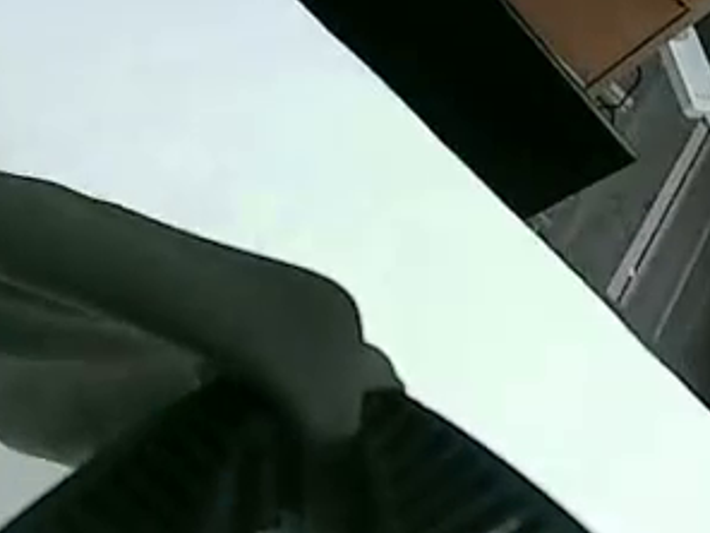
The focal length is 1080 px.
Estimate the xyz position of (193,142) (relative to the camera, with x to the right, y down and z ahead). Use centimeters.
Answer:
(-6.6, -5.0, 43.8)

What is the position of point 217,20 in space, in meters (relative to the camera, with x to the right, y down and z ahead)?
(-0.060, -0.107, 0.468)

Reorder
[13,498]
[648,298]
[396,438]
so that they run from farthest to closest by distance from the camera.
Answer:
[648,298], [13,498], [396,438]

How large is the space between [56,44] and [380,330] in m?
0.172

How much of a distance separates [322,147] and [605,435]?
178mm

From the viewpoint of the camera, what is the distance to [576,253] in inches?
59.85

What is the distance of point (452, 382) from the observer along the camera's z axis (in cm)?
45.1

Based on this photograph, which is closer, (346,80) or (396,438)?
(396,438)

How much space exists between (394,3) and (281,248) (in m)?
0.798

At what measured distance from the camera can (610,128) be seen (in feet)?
3.506

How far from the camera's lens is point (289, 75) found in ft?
1.558

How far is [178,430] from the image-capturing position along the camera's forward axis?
120 mm

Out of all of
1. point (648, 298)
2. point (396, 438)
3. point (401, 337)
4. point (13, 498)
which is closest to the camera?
point (396, 438)

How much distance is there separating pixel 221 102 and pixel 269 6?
0.201 feet

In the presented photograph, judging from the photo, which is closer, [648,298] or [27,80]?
[27,80]

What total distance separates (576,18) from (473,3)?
11.62 inches

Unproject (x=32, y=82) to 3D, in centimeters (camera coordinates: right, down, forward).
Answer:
(-12.3, -7.0, 41.5)

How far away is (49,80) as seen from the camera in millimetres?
419

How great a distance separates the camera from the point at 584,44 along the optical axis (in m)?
1.354

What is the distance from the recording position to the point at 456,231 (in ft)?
1.591

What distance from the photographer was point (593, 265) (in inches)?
60.16

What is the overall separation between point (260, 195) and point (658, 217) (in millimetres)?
1289

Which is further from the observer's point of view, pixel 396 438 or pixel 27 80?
pixel 27 80
